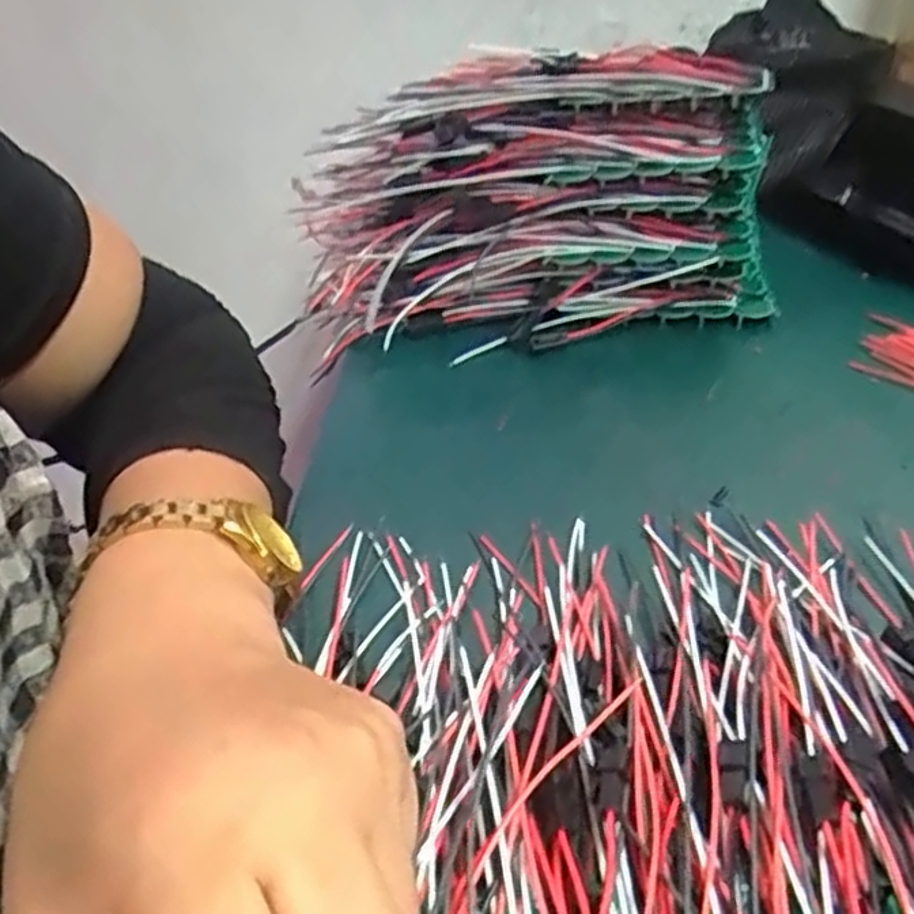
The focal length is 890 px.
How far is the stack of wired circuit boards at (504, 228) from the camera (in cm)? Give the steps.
Edges: (297, 216), (764, 169)
Real size ≈ 23.6 cm
Size in the image = sqrt((764 - 297)^2 + (216 - 169)^2) = 469 px
Depth = focal length * real size / size in the image = 890 * 23.6 / 469 = 44.8 cm
